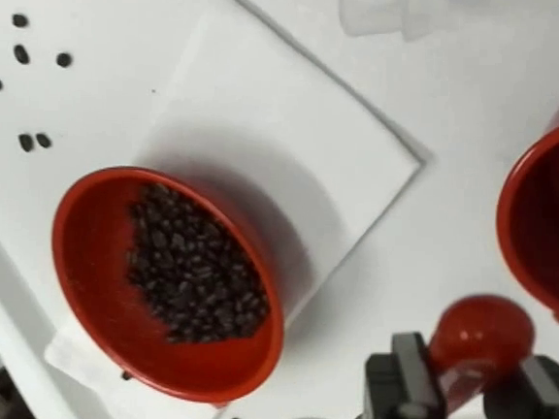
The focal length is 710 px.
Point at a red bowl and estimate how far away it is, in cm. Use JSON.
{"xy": [96, 267], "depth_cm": 46.2}
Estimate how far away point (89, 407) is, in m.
0.588
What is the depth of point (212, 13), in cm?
37.6
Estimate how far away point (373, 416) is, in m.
0.142
